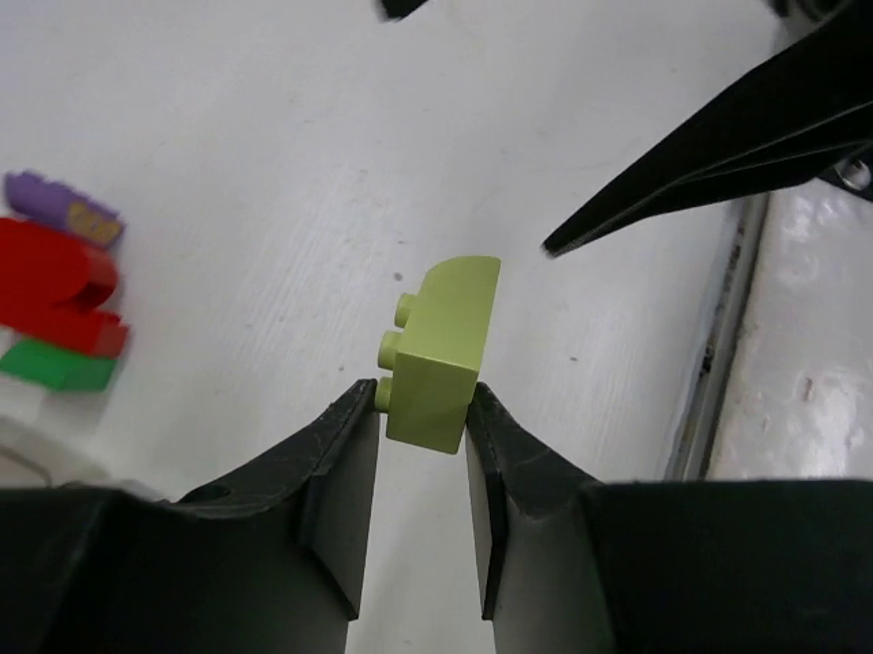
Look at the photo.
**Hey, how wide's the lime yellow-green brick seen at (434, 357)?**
approximately 2.4 cm

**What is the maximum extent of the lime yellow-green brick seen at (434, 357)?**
approximately 5.1 cm

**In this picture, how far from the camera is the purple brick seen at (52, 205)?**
approximately 27.2 cm

